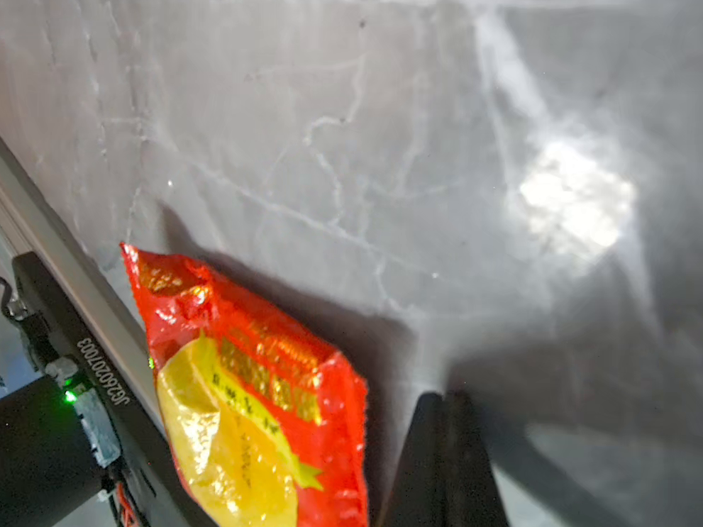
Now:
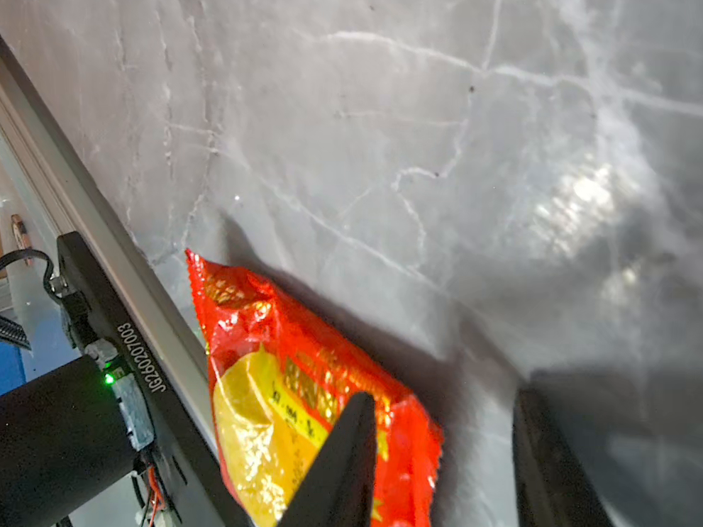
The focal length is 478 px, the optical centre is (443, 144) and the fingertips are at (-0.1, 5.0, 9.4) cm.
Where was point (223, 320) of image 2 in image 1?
[161, 309]
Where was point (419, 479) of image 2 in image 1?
[355, 441]
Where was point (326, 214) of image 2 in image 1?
[251, 184]
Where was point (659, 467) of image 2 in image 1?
[573, 386]
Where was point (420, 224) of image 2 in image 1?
[334, 176]
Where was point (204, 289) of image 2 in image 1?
[140, 280]
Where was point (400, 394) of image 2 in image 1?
[326, 353]
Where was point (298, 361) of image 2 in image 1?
[232, 338]
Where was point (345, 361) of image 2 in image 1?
[275, 329]
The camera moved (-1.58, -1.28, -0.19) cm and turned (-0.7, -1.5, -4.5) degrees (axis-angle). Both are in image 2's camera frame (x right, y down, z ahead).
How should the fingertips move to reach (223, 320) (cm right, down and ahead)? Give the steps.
Match in image 1: (161, 309)
Lens distortion: small
With the camera's turn undone = (161, 309) rotated by (0.7, 1.5, 4.5) degrees = (167, 278)
Parallax in x = 167 - 223 = -56 px
Pixels from centre = 167 - 443 = -276 px
Depth = (focal length * move right - pixels from centre * move ahead) / parallax = (478 * (-1.58) - (-276) * (-0.19)) / (-56) = (-755.24 - 52.44) / (-56) = -807.68 / (-56) = 14.4 cm
Right of the camera ~ -6.6 cm
Down from the camera ~ 5.0 cm
From the fingertips = (right, down, depth) - fingertips = (-6.6, 5.0, 14.4) - (-0.1, 5.0, 9.4) = (-6.5, 0.0, 5.0) cm
Between the fingers? no
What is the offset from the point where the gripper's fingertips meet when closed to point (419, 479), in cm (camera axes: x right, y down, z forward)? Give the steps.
Match in image 1: (355, 441)
Lens distortion: small
With the camera's turn undone = (355, 441) rotated by (0.7, 1.5, 4.5) degrees = (346, 424)
Parallax in x = 346 - 419 = -73 px
Pixels from centre = 346 - 443 = -97 px
Depth = (focal length * move right - pixels from centre * move ahead) / parallax = (478 * (-1.58) - (-97) * (-0.19)) / (-73) = (-755.24 - 18.43) / (-73) = -773.67 / (-73) = 10.6 cm
Right of the camera ~ -0.5 cm
Down from the camera ~ 7.0 cm
From the fingertips = (right, down, depth) - fingertips = (-0.5, 7.0, 10.6) - (-0.1, 5.0, 9.4) = (-0.4, 2.0, 1.2) cm
Between the fingers? no
